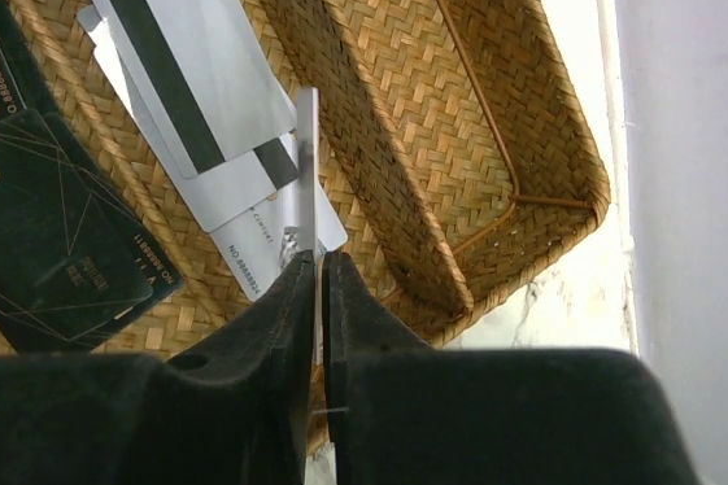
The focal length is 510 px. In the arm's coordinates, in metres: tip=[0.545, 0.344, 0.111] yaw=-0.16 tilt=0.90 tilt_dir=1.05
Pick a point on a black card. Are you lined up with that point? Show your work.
Black card: at (14, 219)
Spot straight below the gripper: (254, 234)
Offset right in the picture ≈ -0.090 m
Offset up in the picture ≈ 0.011 m
Picture right, in the arm's axes = (cos(yaw), sin(yaw)) = (cos(-0.16), sin(-0.16)) = (0.987, -0.159)
Picture up, in the arm's axes = (-sin(yaw), cos(yaw)) = (0.159, 0.987)
Move = offset right × picture right + offset up × picture up = -0.090 × (0.987, -0.159) + 0.011 × (0.159, 0.987) = (-0.087, 0.025) m
New position = tip + move = (0.545, 0.344) + (-0.087, 0.025) = (0.458, 0.369) m
Length of the move = √((-0.087)² + 0.025²) = 0.091 m
Lined up (within 0.02 m)? 0.091 ≥ 0.02, so no
